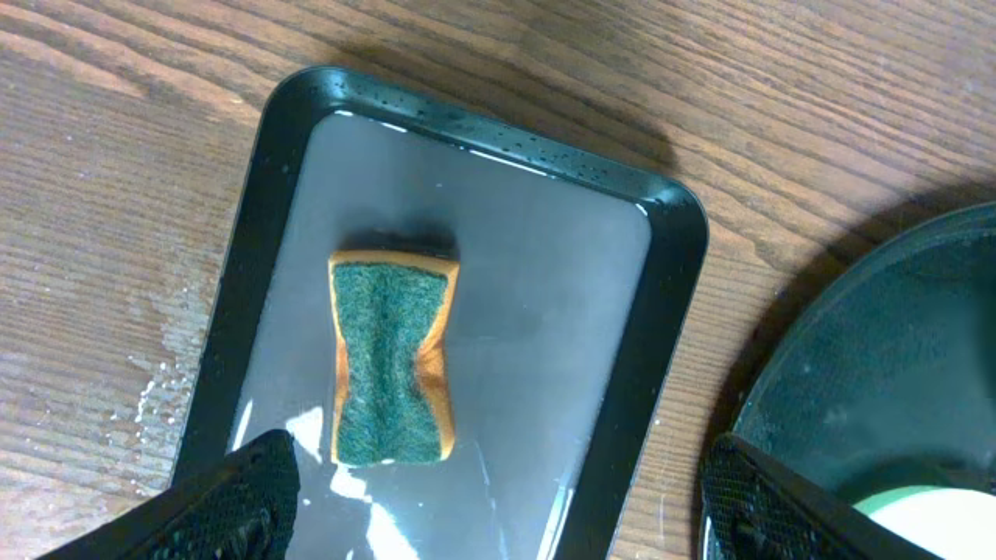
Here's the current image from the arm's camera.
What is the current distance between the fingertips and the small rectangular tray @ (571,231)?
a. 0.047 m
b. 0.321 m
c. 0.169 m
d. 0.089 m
c
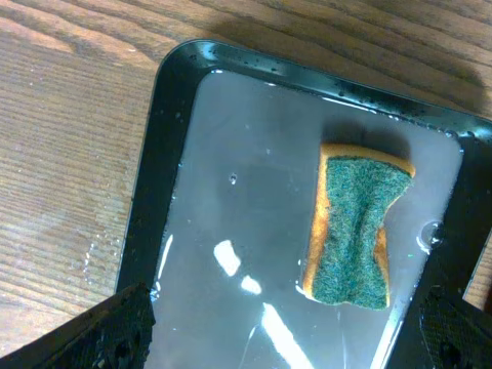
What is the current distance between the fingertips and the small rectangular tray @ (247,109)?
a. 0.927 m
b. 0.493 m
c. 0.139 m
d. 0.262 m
c
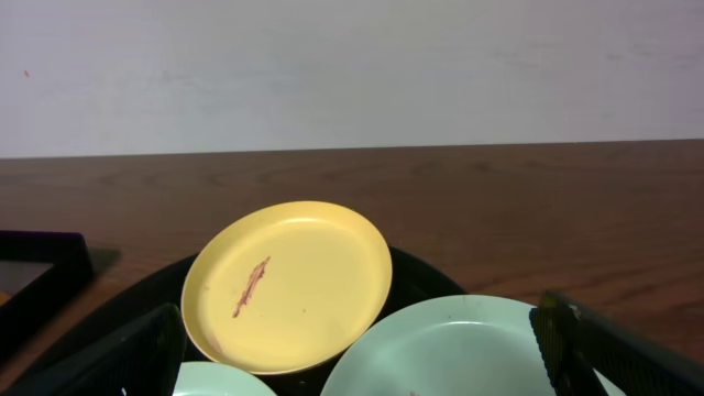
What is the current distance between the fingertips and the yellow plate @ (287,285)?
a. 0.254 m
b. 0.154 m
a
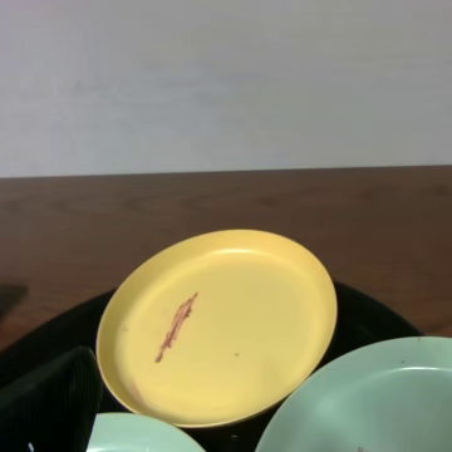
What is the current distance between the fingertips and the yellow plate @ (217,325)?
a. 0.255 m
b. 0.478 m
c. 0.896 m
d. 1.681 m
a
